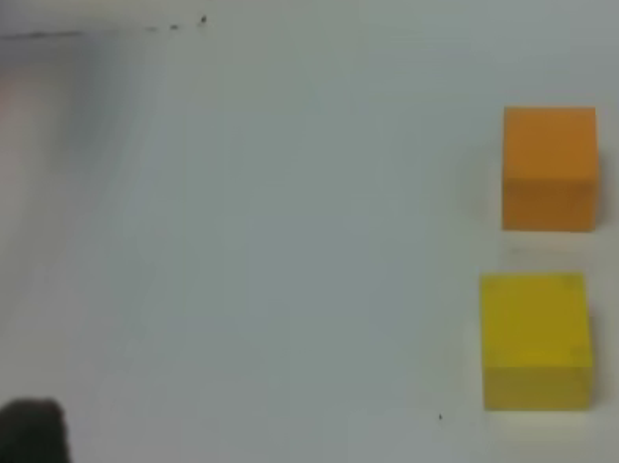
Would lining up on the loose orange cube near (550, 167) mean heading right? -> yes
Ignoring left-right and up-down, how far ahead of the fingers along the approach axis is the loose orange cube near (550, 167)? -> around 275mm
